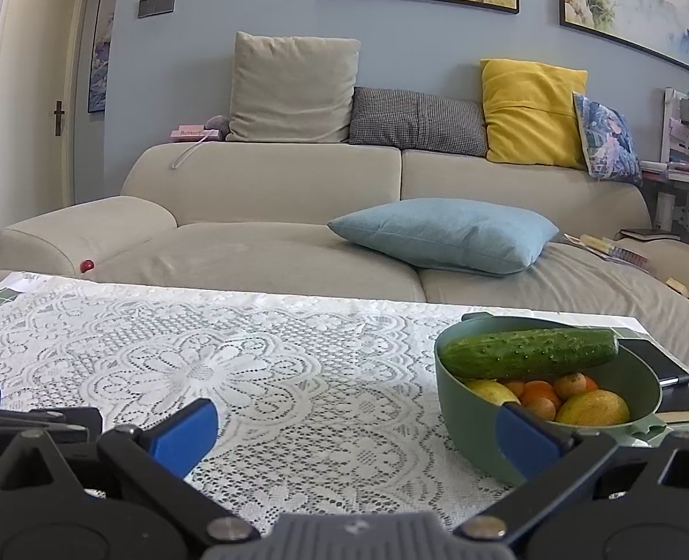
Quick one: depth of the spot at column 547, row 215?
(A) 136.9 cm
(B) 542.2 cm
(C) 272.4 cm
=> A
What's the length of the vector from the spot at column 113, row 52 to the cucumber located at column 529, row 354?
(A) 331.1 cm
(B) 194.5 cm
(C) 114.3 cm
(D) 67.2 cm
=> B
Depth-wise, the cucumber located at column 529, row 354 or the green bowl located at column 480, row 421: which comes first?
(A) the cucumber
(B) the green bowl
=> B
